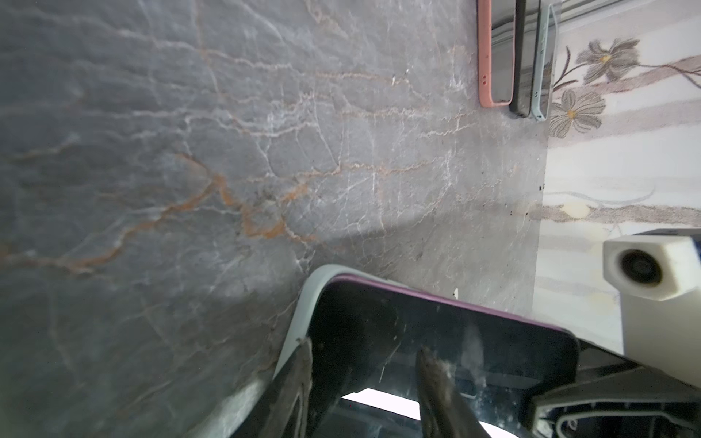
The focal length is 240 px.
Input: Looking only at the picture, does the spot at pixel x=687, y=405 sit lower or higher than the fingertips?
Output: In the picture, the spot at pixel x=687, y=405 appears lower than the fingertips.
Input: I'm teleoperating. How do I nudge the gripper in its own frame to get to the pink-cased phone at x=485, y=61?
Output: Using the gripper's own axes, the move from the fingertips to the pink-cased phone at x=485, y=61 is 11.6 cm right, 10.5 cm up and 18.9 cm forward.
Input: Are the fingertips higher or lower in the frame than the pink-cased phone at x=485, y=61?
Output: In the frame, the fingertips appear lower than the pink-cased phone at x=485, y=61.
